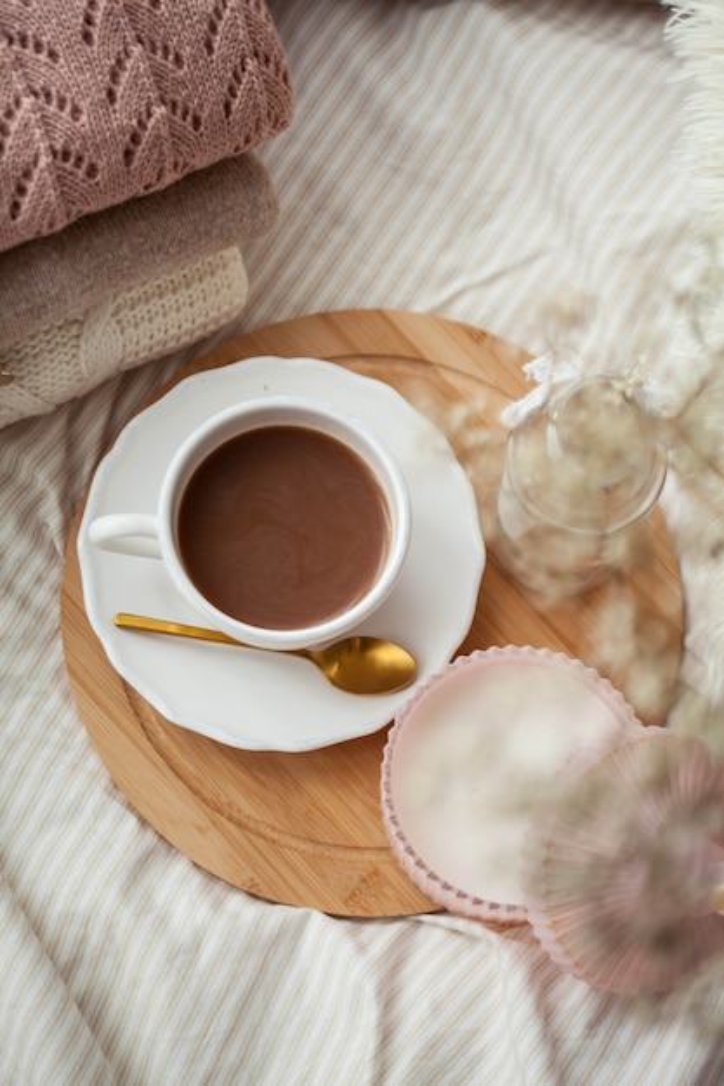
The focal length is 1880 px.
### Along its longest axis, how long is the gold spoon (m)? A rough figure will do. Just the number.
0.12

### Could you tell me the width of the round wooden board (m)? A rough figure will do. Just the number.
0.25

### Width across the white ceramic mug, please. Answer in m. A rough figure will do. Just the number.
0.09

